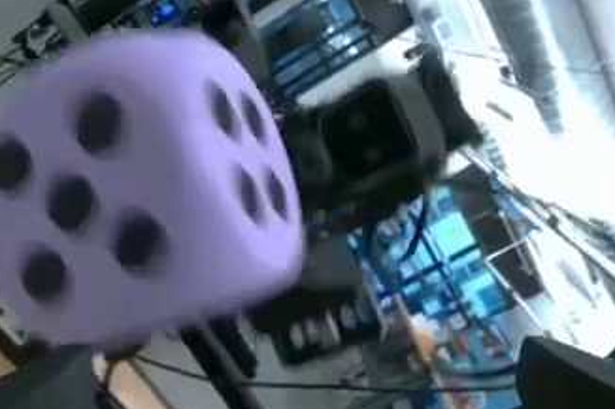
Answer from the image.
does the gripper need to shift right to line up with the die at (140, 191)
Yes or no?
no
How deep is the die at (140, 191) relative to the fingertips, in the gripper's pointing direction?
5.5 cm
